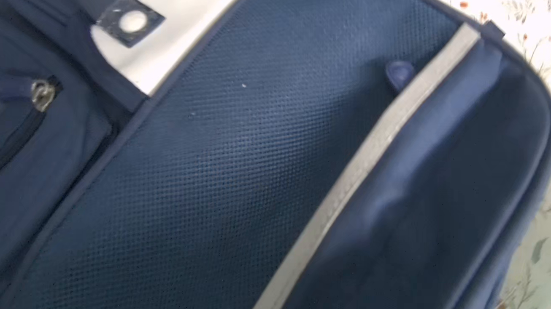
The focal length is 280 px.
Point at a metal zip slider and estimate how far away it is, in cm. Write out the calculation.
Position in the image: (44, 90)
Edges: (43, 80), (43, 112)
Size in pixels = 112 - 80 = 32 px
Real size ≈ 1.6 cm
Distance = focal length * real size / size in pixels = 280 * 1.6 / 32 = 14.0 cm
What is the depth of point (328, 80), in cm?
13.0
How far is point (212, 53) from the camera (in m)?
0.132
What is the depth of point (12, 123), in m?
0.141
